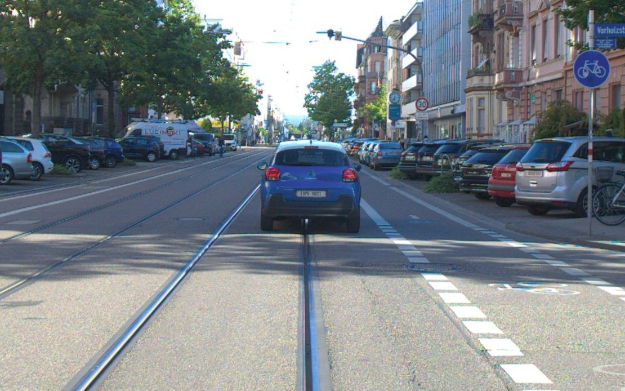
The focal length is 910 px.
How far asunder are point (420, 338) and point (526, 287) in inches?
109

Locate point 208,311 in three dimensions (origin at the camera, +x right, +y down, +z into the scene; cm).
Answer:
(-93, 99, 825)

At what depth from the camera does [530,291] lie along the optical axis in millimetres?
9428

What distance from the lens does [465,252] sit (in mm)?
12706

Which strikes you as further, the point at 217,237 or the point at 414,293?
the point at 217,237

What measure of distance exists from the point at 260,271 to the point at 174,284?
130 centimetres

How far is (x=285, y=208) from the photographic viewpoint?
14.7m

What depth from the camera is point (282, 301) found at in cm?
882

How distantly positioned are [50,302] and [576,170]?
1268 centimetres

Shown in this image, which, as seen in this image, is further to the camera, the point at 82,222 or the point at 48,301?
the point at 82,222

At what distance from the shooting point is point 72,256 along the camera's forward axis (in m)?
12.1

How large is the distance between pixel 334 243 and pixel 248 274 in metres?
3.22

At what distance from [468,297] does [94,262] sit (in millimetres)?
4850

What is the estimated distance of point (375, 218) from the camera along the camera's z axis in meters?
18.5

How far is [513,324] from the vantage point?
775 centimetres

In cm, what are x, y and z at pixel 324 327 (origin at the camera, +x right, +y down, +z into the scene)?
(10, 103, 756)

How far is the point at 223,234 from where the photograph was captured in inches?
597

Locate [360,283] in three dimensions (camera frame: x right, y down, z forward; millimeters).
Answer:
(514, 905, 9922)

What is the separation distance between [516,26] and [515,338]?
156 ft

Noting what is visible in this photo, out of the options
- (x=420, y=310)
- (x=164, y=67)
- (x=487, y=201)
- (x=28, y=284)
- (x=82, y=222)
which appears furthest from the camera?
(x=164, y=67)

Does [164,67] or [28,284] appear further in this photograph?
[164,67]

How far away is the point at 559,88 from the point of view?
4533cm

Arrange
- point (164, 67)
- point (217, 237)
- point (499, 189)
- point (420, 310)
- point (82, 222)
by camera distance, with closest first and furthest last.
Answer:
point (420, 310) → point (217, 237) → point (82, 222) → point (499, 189) → point (164, 67)
